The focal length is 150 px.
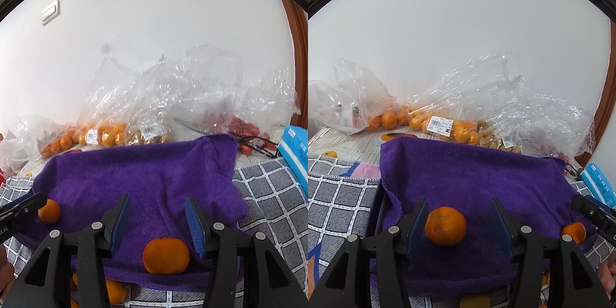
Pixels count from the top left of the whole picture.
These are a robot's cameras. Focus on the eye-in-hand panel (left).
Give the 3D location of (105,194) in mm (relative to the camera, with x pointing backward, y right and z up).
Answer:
(-218, -78, -63)

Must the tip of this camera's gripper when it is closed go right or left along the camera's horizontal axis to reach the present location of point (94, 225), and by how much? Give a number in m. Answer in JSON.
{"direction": "left", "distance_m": 0.039}

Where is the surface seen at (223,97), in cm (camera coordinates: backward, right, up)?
(-21.3, 11.5, 9.6)

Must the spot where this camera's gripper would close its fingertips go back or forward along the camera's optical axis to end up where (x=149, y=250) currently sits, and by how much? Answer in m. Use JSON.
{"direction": "back", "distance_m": 0.021}

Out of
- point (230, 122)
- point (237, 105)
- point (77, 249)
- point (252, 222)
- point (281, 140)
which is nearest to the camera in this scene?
point (77, 249)

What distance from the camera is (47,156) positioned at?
1.219 ft

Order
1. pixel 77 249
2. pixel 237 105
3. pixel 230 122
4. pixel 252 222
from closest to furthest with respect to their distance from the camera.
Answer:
pixel 77 249 → pixel 252 222 → pixel 230 122 → pixel 237 105

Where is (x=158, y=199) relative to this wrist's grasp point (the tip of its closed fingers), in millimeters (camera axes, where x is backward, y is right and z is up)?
(-65, 2, -18)

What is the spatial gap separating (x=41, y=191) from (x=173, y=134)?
0.30 m

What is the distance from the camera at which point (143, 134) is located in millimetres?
307

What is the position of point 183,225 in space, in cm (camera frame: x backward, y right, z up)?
(-15.4, 3.5, -8.3)

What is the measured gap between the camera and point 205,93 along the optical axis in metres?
0.22

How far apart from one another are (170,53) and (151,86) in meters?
0.12

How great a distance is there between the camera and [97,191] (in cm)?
22.7

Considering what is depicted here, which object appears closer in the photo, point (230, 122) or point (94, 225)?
point (94, 225)

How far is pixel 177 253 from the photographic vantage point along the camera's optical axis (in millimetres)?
100

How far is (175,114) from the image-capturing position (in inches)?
10.69

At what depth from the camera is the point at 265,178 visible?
18.0 centimetres

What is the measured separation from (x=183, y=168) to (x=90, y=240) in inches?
7.04

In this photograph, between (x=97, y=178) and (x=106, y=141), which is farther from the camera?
(x=106, y=141)

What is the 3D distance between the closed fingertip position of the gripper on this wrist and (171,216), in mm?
55

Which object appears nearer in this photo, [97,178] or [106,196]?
[106,196]

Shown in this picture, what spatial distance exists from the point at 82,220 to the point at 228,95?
30.2 centimetres

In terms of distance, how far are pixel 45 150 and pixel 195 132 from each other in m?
0.43

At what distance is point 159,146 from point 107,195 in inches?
4.70

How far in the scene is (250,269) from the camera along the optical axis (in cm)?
4.1

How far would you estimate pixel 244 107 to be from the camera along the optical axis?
29.4cm
